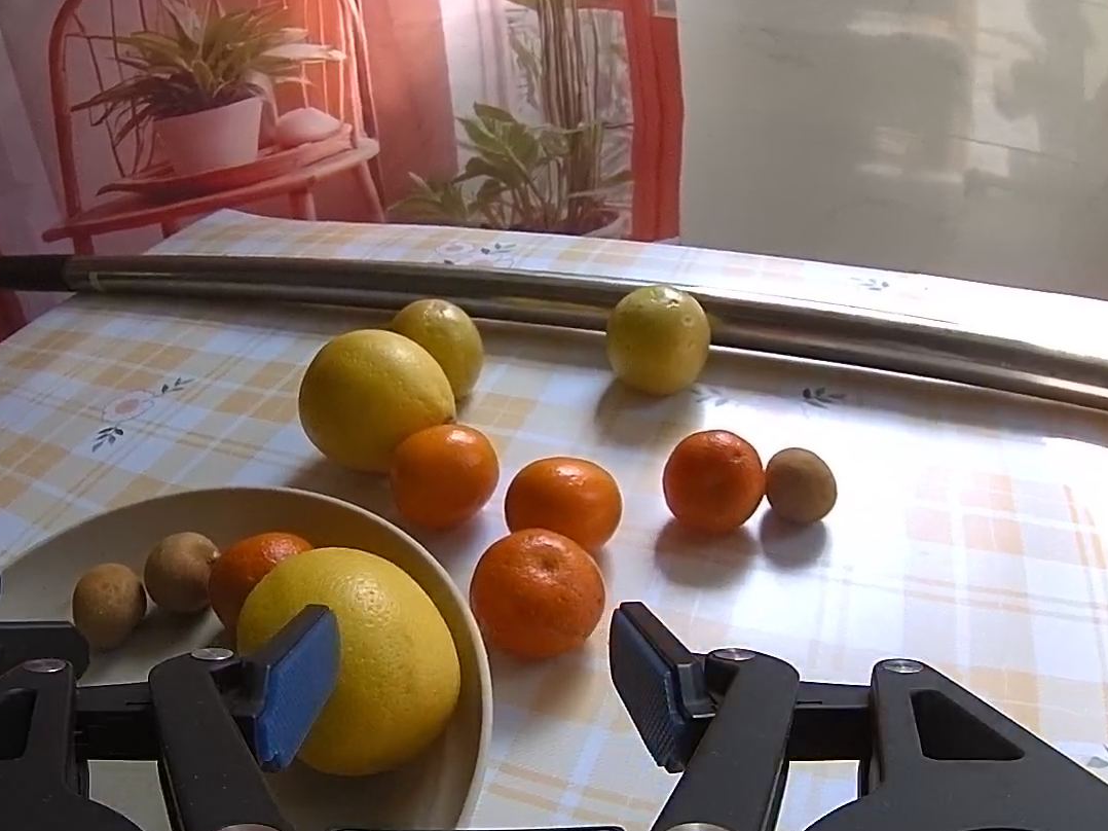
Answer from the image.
The orange at (536, 589) is roughly 3.9 cm across.
